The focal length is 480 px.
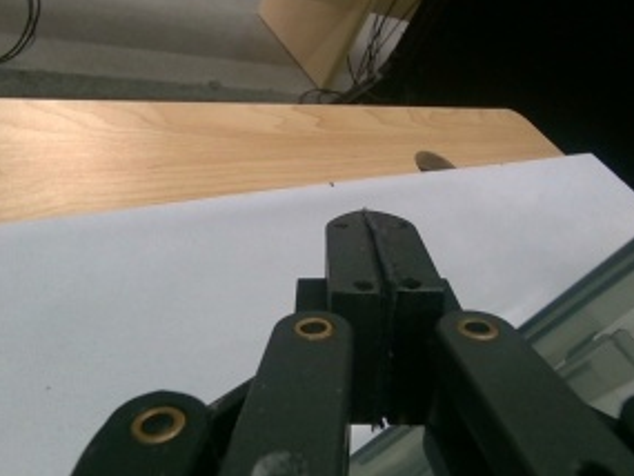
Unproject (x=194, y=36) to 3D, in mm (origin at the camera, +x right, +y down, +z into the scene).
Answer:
(-450, -739, 1782)

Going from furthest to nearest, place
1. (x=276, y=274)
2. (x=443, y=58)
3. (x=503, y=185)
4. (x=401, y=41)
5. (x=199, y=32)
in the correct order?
(x=199, y=32), (x=401, y=41), (x=443, y=58), (x=503, y=185), (x=276, y=274)

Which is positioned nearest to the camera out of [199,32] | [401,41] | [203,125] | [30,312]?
[30,312]

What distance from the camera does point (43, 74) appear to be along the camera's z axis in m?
1.31

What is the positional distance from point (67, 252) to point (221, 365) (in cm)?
7.2

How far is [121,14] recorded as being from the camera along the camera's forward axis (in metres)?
1.68

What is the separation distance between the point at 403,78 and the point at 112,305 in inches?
56.04

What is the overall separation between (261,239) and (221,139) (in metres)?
0.10

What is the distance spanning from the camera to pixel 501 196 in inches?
14.62

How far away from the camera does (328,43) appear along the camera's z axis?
1.82 meters

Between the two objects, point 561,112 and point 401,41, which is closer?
point 561,112

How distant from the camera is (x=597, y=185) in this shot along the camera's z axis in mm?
475

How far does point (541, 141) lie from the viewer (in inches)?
21.61

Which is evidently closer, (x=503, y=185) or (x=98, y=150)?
(x=98, y=150)

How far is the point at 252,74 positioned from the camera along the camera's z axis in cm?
177.8

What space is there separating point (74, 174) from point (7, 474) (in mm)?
148

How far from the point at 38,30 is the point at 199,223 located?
1.56 meters

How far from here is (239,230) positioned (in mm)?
229

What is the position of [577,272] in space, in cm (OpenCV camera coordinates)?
(18.7, 2.5, 34.5)

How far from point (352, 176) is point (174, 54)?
1.52 m

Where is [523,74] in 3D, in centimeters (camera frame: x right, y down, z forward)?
(49.1, -38.8, 115.0)

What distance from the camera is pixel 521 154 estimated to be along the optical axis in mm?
500

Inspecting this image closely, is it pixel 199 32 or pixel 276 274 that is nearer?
pixel 276 274
